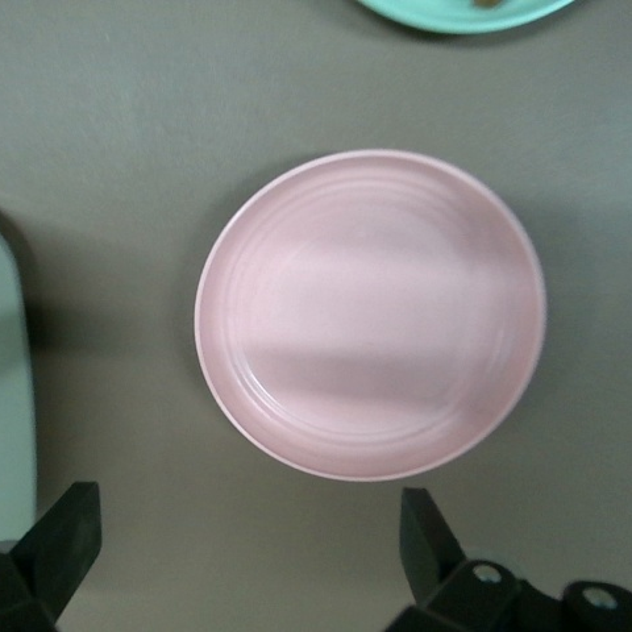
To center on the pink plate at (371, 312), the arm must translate right.
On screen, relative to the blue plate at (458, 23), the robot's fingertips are lower.
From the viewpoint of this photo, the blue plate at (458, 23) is 25.4 centimetres away.
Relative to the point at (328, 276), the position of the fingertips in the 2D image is lower.
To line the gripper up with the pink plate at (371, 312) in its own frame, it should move 6.4 centimetres to the right and 5.4 centimetres up.
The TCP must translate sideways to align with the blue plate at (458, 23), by 9.8 centimetres to the right.
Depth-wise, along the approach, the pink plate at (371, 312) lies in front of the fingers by 15.4 centimetres.
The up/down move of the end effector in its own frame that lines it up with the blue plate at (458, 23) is 20.4 centimetres up.
